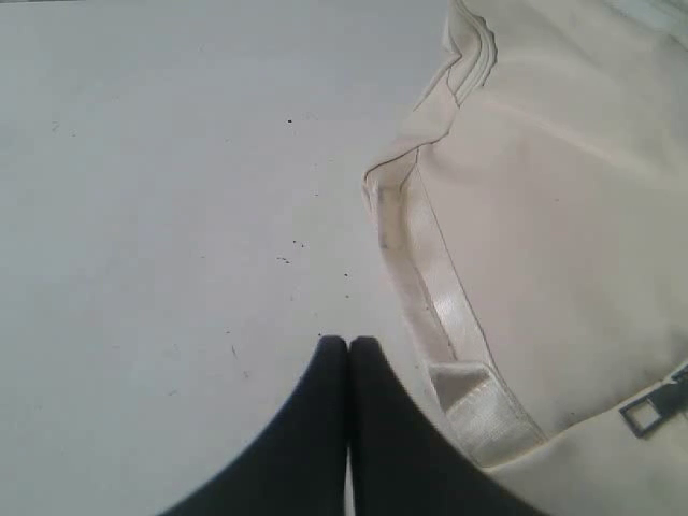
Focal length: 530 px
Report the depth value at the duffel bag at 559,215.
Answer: 23.5 centimetres.
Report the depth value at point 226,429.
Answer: 23.9 centimetres.
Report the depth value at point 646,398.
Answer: 18.7 centimetres.
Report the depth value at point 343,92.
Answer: 46.8 centimetres.
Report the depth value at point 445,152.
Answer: 31.3 centimetres.
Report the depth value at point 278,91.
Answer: 47.3 centimetres.
